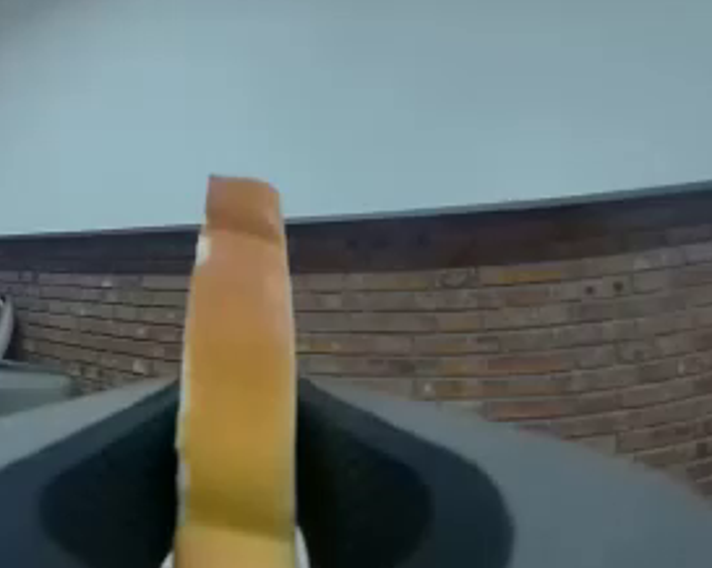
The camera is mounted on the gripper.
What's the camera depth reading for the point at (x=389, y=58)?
40.1 inches
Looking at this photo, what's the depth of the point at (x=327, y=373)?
44.7 inches
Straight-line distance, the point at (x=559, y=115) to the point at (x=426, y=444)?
44.1 inches
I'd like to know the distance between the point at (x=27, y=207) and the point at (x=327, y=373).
50.2 inches
